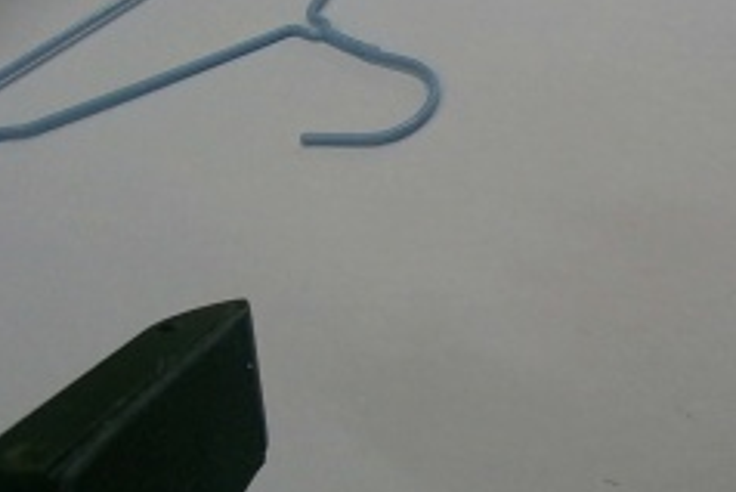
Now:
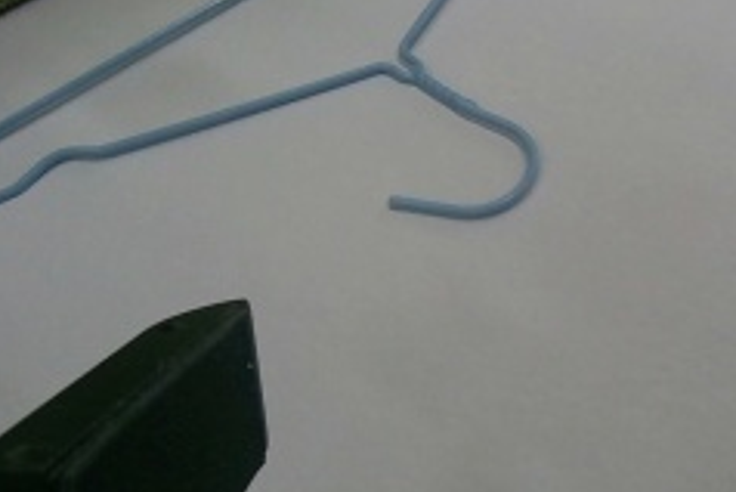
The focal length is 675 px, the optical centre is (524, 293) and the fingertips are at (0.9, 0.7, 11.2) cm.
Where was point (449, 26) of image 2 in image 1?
out of view
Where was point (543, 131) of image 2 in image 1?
[442, 66]
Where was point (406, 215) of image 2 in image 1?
[316, 150]
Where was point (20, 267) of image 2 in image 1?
out of view
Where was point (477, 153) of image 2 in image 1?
[382, 91]
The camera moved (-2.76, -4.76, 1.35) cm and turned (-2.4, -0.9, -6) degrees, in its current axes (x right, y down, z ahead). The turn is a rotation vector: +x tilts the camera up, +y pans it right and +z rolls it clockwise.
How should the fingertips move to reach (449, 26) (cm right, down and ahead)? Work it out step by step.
Same point in image 1: out of view, so can't triangulate
Depth ≈ 31.3 cm
Right of the camera = (x - centre x) · depth / focal length = (449 - 524) · 31.3 / 675 = -3.5 cm
Down from the camera = (y - centre y) · depth / focal length = (26 - 293) · 31.3 / 675 = -12.4 cm
Offset = (right, down, depth) - fingertips = (-3.5, -12.4, 31.3) - (0.9, 0.7, 11.2) = (-4.4, -13.1, 20.1) cm
Between the fingers? no
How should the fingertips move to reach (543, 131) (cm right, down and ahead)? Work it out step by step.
Same point in image 1: (442, 66)
Lens distortion: small
Corrected for the turn = (442, 66) rotated by (2.4, 0.9, 6) degrees = (478, 28)
Shift in y = 28 - 131 = -103 px
Pixels from centre = 28 - 293 = -265 px
Depth = (focal length · move down - pixels from centre · move ahead) / shift = (675 · (-4.76) - (-265) · 1.35) / (-103) = (-3213 - (-357.75)) / (-103) = -2855.25 / (-103) = 27.7 cm
Right of the camera = (x - centre x) · depth / focal length = (543 - 524) · 27.7 / 675 = 0.8 cm
Down from the camera = (y - centre y) · depth / focal length = (131 - 293) · 27.7 / 675 = -6.6 cm
Offset = (right, down, depth) - fingertips = (0.8, -6.6, 27.7) - (0.9, 0.7, 11.2) = (-0.1, -7.3, 16.5) cm
Between the fingers? no
